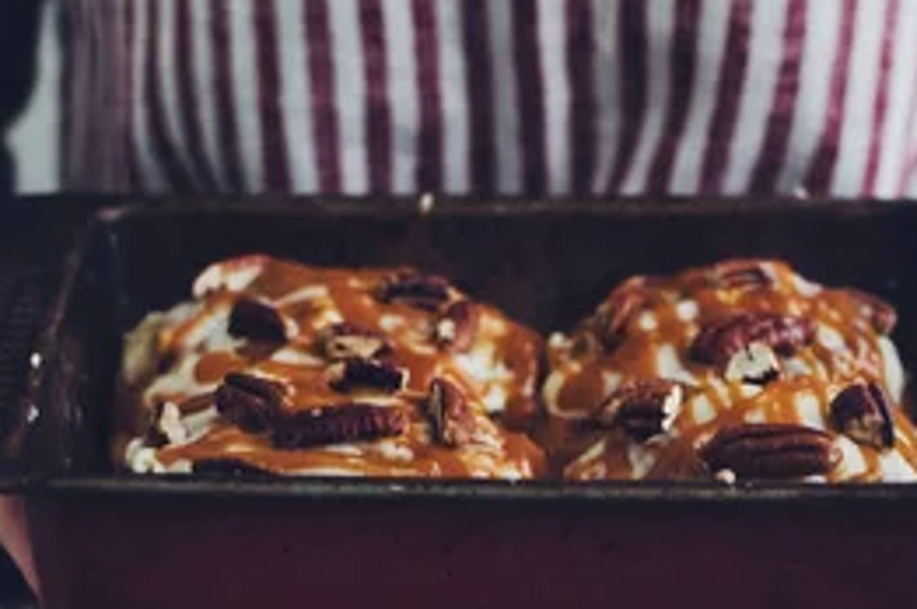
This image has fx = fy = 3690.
the pecan nut at pixel <771, 453> actual length (cm) = 3
the baked pastry at pixel <330, 379> maximum length (cm) = 10
the metal baking tray at pixel <530, 533> / the baked pastry at pixel <330, 379> distance (cm) = 11
